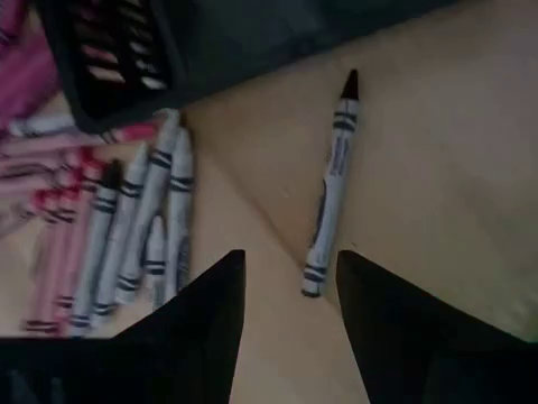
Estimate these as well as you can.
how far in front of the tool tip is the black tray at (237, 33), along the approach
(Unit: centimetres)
6.6cm
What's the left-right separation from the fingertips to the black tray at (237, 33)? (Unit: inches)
left 0.8in
